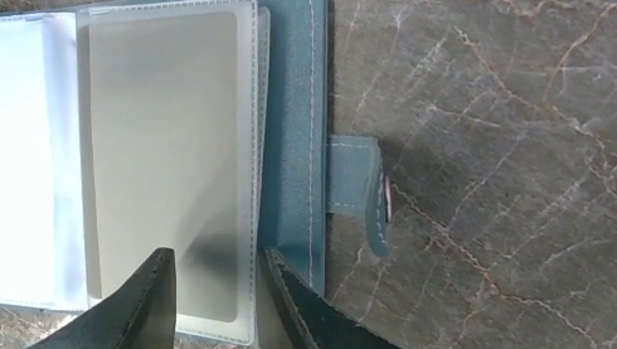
Q: what is distance between the surface at <164, 132> and the surface at <147, 200>
A: About 2.2 cm
Q: From where this photo was taken, how far away is the surface at <534, 92>?
A: About 14.3 cm
Q: Give me the depth of the surface at <548, 47>.
A: About 14.1 cm
